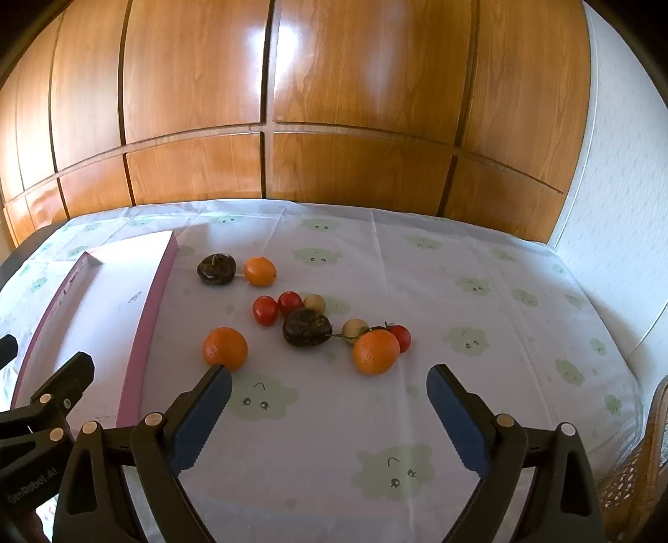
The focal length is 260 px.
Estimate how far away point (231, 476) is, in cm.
13.9
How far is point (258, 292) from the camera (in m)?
0.288
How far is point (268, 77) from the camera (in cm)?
34.0
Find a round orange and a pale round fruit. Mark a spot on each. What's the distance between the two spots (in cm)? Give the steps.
Round orange: pixel (376, 349), depth: about 20.4 cm
Pale round fruit: pixel (353, 327), depth: about 24.0 cm
Gap across the image: about 2.1 cm
Depth gap = 24.0 - 20.4 = 3.6 cm
Distance = sqrt(gap across the image^2 + depth gap^2) = sqrt(2.1^2 + 3.6^2) = 4.2 cm
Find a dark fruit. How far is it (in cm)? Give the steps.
Position in the image: (304, 327)
Edges: (282, 327), (332, 327)
Size in the image = 332 - 282 = 50 px
Physical size: about 4.5 cm
Depth = focal length * physical size / size in the image = 260 * 4.5 / 50 = 23.4 cm
